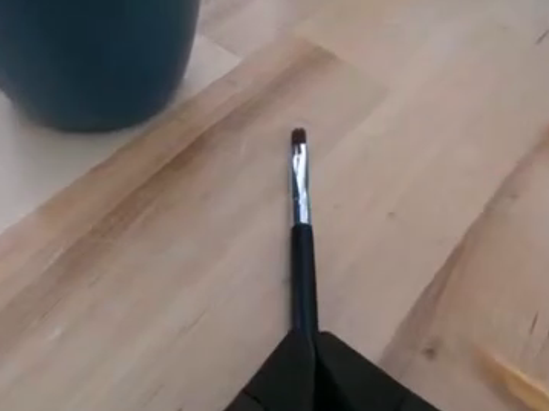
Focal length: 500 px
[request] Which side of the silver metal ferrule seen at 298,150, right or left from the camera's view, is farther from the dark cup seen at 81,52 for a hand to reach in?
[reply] Right
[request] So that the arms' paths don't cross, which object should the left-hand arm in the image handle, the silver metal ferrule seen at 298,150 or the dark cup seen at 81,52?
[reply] The dark cup
